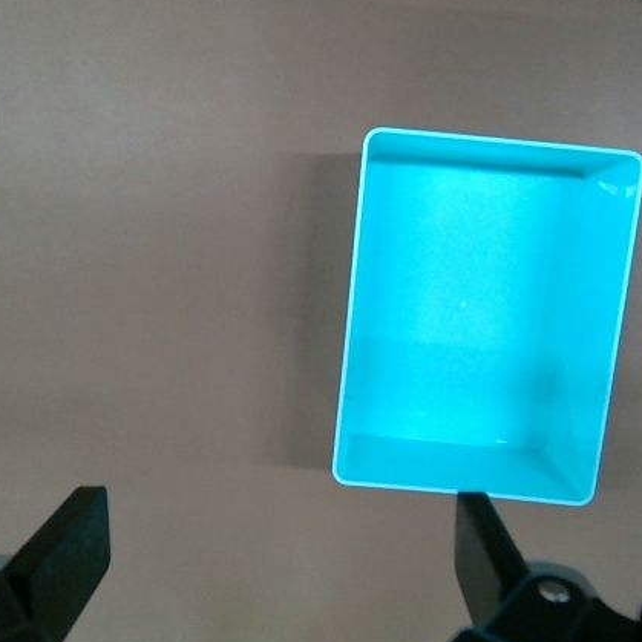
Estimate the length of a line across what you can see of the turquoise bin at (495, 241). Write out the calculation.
Physical size: about 25.8 cm
Opposite edges: (349, 304), (619, 330)
Size in the image = sqrt((619 - 349)^2 + (330 - 304)^2) = 271 px
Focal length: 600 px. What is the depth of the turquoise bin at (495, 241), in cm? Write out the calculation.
Distance from the camera = focal length * physical size / size in the image = 600 * 25.8 / 271 = 57.1 cm
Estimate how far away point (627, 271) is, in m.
0.517
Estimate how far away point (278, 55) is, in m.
0.597
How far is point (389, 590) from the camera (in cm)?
66.1
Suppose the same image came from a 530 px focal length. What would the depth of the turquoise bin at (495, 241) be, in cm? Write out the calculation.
Distance from the camera = focal length * physical size / size in the image = 530 * 25.8 / 271 = 50.5 cm
